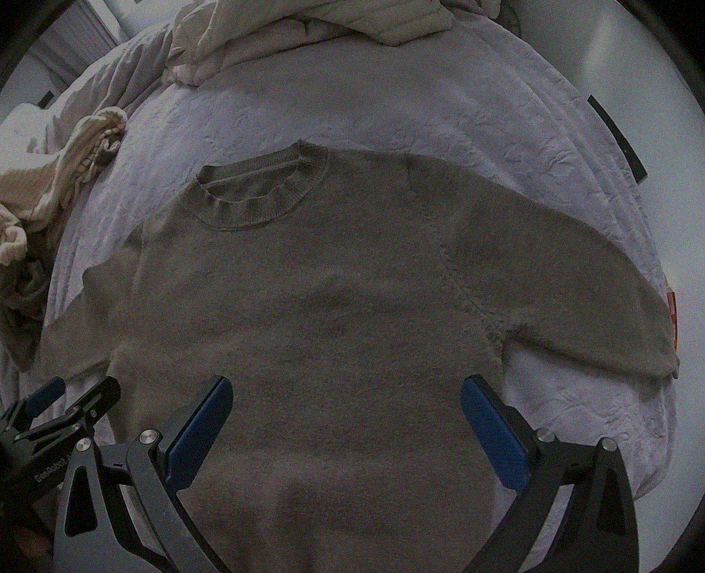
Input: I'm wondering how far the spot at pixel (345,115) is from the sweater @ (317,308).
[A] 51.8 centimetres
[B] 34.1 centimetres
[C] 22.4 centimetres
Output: C
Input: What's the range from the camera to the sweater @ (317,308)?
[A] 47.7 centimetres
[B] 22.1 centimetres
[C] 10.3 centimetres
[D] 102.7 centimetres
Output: B
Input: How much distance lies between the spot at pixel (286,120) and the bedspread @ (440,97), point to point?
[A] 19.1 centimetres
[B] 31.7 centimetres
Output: A
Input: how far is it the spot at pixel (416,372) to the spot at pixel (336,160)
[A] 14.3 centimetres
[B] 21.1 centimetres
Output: B
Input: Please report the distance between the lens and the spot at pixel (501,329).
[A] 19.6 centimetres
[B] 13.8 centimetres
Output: A
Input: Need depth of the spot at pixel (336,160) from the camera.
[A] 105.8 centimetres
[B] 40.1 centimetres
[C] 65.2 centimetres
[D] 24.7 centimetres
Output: D
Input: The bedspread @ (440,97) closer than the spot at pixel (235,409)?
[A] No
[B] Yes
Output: A
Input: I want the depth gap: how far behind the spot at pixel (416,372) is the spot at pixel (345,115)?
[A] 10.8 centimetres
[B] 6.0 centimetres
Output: B
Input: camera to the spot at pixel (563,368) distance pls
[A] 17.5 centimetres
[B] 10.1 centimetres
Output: A
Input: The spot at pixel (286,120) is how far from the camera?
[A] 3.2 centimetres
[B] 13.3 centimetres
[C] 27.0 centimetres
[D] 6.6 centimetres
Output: C
